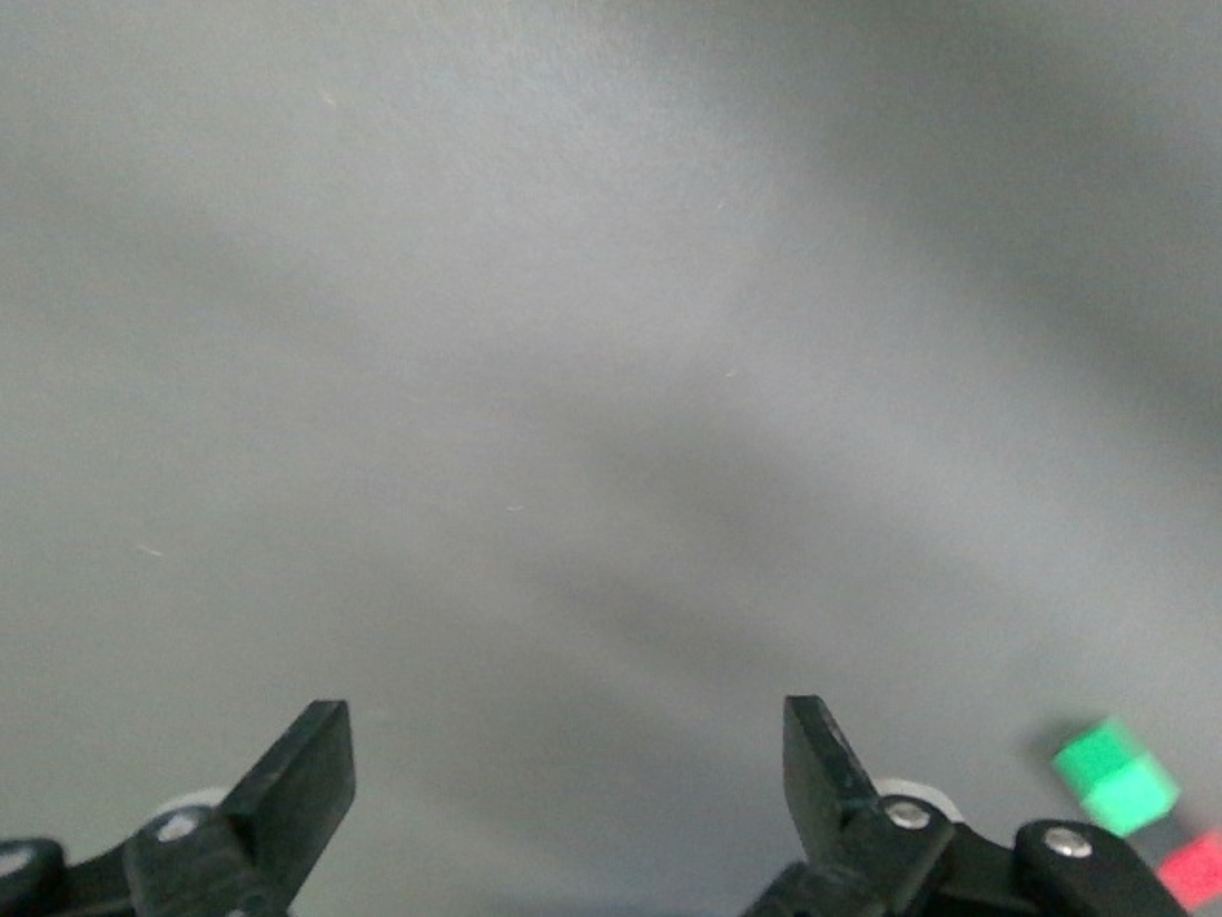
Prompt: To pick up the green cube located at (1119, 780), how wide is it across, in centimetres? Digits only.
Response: 4.9

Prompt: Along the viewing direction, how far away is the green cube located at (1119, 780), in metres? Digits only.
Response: 0.427

